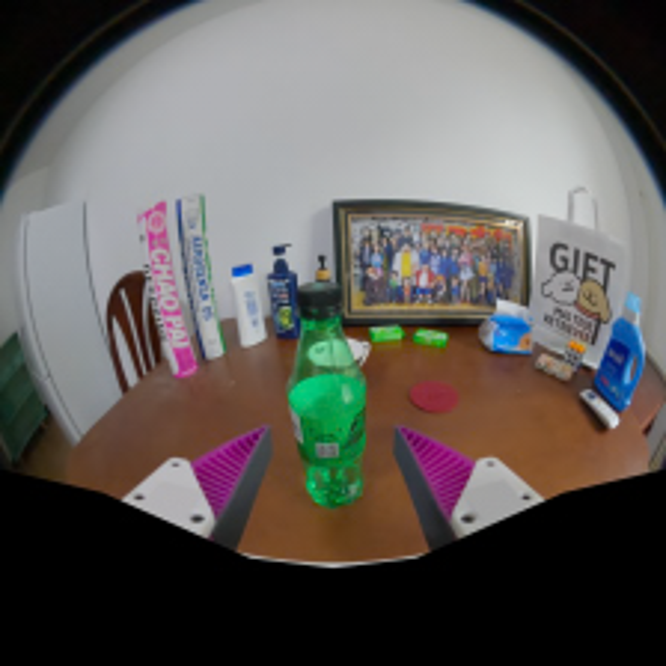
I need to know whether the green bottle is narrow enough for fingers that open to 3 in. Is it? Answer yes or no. yes
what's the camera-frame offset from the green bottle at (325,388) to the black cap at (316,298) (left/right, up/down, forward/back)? left by 0.2 in / up by 2.4 in / back by 0.6 in
